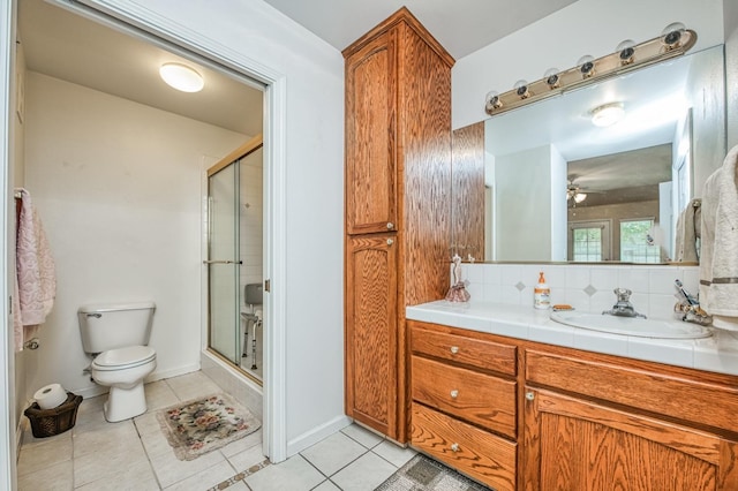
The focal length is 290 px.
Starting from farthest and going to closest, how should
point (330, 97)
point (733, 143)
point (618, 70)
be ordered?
1. point (330, 97)
2. point (618, 70)
3. point (733, 143)

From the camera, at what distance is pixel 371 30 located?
1688 mm

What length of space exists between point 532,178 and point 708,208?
832 mm

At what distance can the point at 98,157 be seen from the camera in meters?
2.33

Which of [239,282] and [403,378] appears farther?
[239,282]

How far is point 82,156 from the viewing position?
2.27 meters

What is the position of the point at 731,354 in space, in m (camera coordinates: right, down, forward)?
(1.02, 0.31, 0.83)

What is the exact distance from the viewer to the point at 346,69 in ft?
6.23

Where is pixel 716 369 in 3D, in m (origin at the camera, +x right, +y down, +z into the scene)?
(1.00, 0.36, 0.85)

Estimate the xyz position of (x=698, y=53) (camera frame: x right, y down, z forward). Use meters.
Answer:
(1.40, -0.82, 1.25)

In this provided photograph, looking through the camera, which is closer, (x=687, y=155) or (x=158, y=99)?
(x=687, y=155)

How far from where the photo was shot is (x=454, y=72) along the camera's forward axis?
1987 mm

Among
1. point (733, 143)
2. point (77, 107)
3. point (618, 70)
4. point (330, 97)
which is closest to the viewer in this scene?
point (733, 143)

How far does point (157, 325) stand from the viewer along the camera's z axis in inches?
102

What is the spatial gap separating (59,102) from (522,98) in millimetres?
3234

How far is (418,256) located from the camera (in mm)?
1660

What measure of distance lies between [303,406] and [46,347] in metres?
1.99

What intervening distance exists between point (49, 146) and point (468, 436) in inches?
130

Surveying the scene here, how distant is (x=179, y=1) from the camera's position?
1259 mm

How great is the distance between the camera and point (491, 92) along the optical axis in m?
1.82

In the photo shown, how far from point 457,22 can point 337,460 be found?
97.4 inches

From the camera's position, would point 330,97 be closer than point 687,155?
No

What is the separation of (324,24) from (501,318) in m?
1.81
